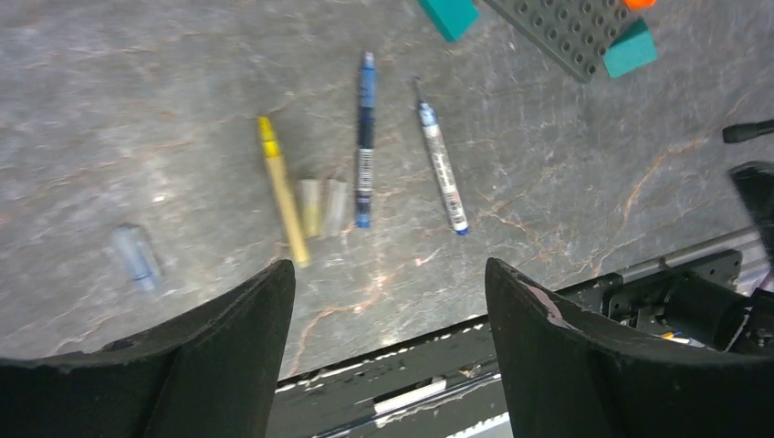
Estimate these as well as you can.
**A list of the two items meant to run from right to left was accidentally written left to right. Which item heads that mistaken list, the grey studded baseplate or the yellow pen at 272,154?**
the yellow pen

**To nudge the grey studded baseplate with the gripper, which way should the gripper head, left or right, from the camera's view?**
right

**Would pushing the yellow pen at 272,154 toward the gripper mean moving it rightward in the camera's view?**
yes

